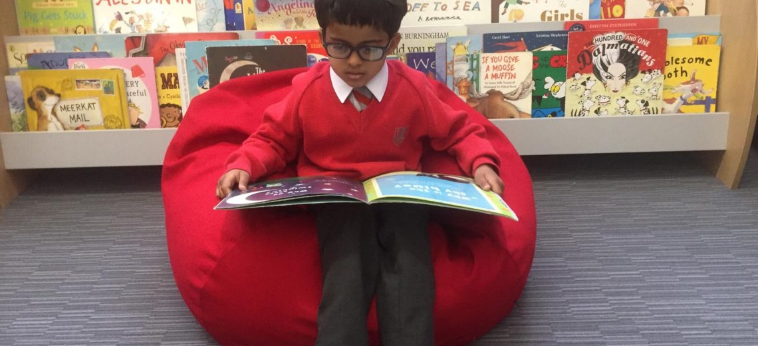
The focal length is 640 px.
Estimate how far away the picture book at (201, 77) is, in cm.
200.8
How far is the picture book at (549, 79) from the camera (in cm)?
204.9
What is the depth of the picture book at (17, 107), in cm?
205.7
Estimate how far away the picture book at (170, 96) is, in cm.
207.0
